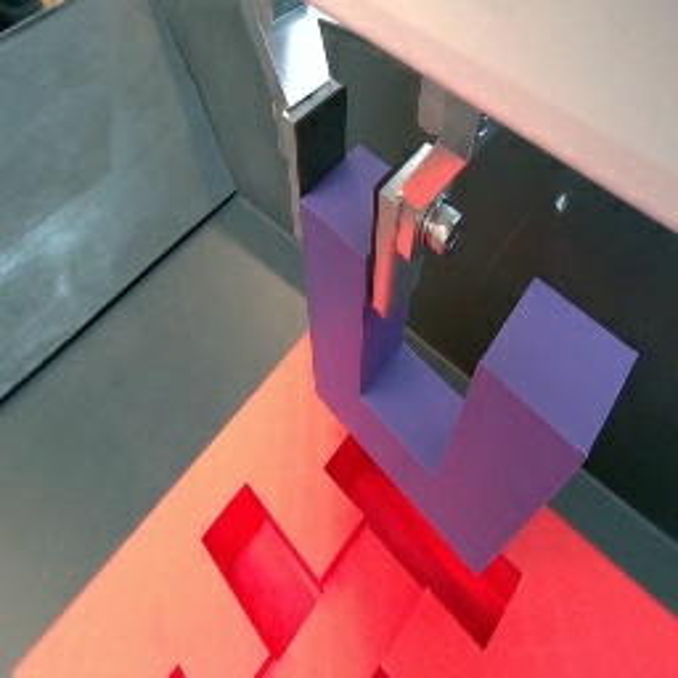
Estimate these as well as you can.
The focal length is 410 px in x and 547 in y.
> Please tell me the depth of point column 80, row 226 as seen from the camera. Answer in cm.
40.0 cm.
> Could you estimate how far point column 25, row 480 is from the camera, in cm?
32.6 cm.
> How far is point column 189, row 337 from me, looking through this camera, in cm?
37.3 cm.
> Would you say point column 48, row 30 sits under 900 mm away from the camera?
Yes.
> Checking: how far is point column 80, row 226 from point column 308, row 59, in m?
0.363 m.
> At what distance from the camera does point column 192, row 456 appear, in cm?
31.5 cm.
